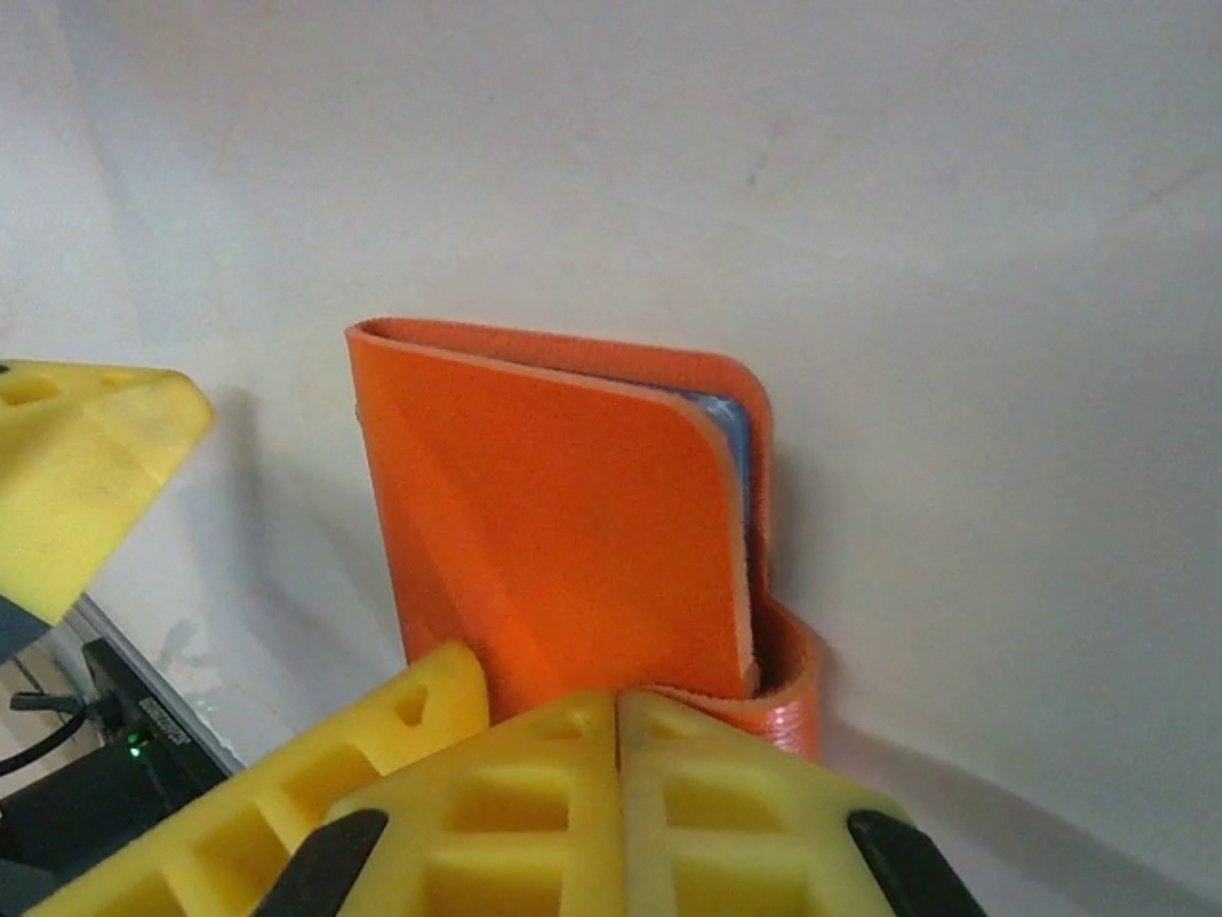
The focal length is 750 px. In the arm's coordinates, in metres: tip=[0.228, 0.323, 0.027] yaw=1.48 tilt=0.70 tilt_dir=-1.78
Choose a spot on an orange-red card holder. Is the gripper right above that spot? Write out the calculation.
Orange-red card holder: at (554, 516)
Going straight down, the gripper lands at: (694, 662)
Error right in the image ≈ -0.014 m
Error up in the image ≈ 0.023 m
Image right, in the arm's axes = (cos(yaw), sin(yaw)) = (cos(1.48), sin(1.48)) = (0.091, 0.996)
Image up, in the arm's axes = (-sin(yaw), cos(yaw)) = (-0.996, 0.091)
Move = error right · image right + error up · image up = -0.014 · (0.091, 0.996) + 0.023 · (-0.996, 0.091) = (-0.024, -0.012) m
Target = tip + move = (0.228, 0.323) + (-0.024, -0.012) = (0.204, 0.311) m
Length of the move = √((-0.024)² + (-0.012)²) = 0.027 m
Lined up (within 0.02 m)? 0.027 ≥ 0.02, so no
